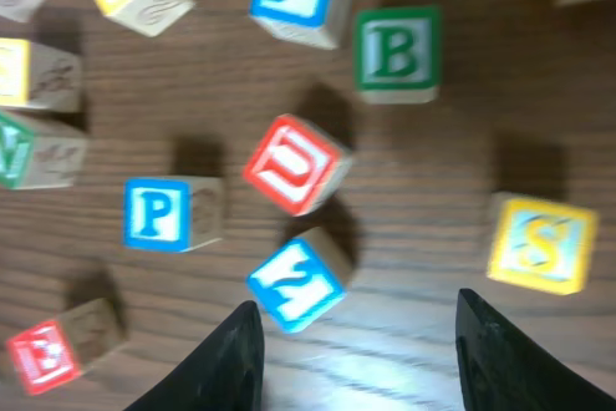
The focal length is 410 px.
In this photo, the way the green block at pixel <5, 143> must go, left or right, to reach the cube at pixel <397, 33> is right.
The answer for where the cube at pixel <397, 33> is vertically in the image relative to the green block at pixel <5, 143> is up.
